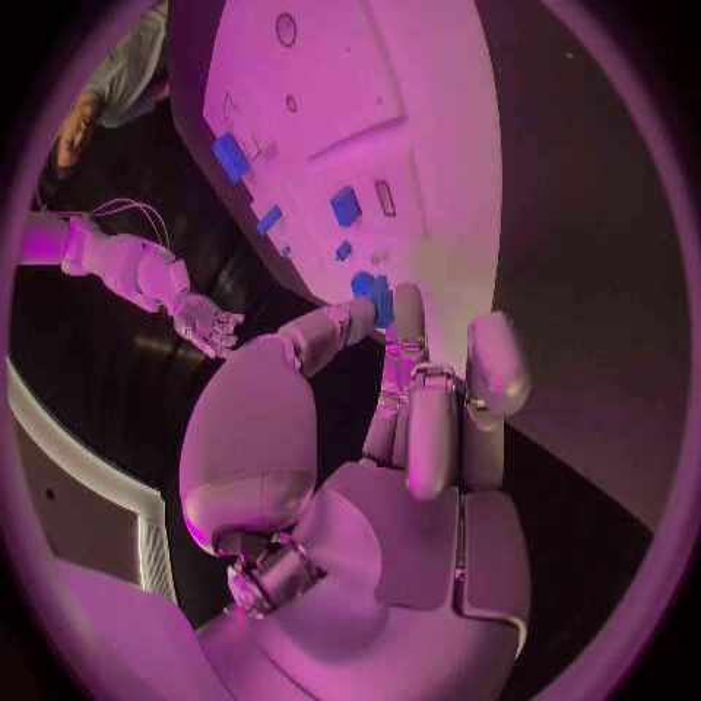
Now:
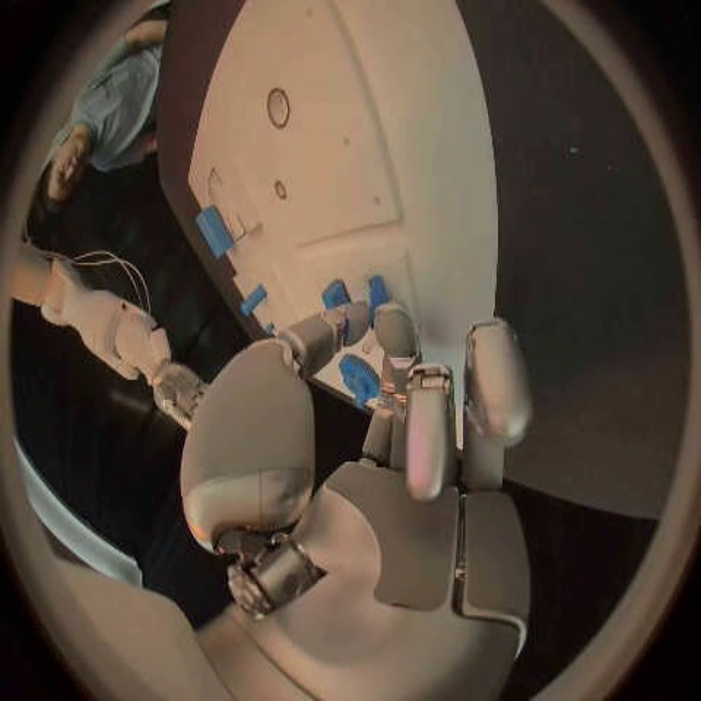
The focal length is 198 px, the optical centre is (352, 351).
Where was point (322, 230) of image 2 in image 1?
[330, 136]
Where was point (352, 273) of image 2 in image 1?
[360, 178]
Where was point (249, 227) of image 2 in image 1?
[263, 145]
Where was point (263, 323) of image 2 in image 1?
[278, 246]
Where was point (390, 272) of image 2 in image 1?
[396, 174]
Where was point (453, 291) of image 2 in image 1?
[457, 193]
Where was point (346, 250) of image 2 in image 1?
[354, 155]
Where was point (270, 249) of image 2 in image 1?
[284, 165]
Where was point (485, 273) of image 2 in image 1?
[489, 174]
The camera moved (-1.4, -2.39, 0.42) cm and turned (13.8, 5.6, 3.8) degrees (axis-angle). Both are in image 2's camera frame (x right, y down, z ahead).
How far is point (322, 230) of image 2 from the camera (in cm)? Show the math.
Same point in image 1: (330, 136)
Lens distortion: too large to triangulate
Estimated depth ≈ 13.1 cm
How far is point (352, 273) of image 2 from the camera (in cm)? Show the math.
Same point in image 1: (360, 178)
Lens distortion: too large to triangulate
Estimated depth ≈ 14.3 cm
